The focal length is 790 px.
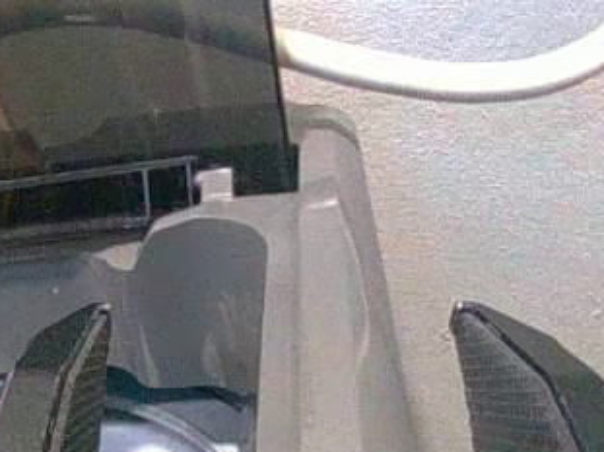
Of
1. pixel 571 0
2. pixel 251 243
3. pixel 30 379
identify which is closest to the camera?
pixel 30 379

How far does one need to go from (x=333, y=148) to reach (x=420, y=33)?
24.1 cm

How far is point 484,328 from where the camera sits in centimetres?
10.7

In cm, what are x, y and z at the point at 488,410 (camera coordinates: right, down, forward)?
(2.4, 2.4, 10.6)

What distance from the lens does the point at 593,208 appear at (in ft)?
1.88

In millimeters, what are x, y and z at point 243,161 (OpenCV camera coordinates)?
(-28, -30, 364)

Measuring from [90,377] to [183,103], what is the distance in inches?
10.84

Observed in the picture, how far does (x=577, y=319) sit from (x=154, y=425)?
0.34m

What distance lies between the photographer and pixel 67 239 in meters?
0.36

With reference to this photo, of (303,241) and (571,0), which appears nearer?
(303,241)

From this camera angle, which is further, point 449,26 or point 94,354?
point 449,26

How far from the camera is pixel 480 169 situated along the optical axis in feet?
1.86

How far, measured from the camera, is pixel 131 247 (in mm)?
350

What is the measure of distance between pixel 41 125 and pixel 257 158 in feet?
0.35

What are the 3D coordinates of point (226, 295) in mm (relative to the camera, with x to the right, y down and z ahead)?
(-32, 29, 323)

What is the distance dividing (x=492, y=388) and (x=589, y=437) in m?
0.02

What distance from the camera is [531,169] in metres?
0.56

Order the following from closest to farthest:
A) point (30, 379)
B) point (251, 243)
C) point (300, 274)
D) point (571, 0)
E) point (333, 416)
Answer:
1. point (30, 379)
2. point (333, 416)
3. point (300, 274)
4. point (251, 243)
5. point (571, 0)

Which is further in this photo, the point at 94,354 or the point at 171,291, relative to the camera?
the point at 171,291

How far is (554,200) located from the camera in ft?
1.88

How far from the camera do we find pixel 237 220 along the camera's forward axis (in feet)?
0.99

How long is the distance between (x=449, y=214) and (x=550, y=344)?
48.6 centimetres

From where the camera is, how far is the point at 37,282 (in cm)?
35.9
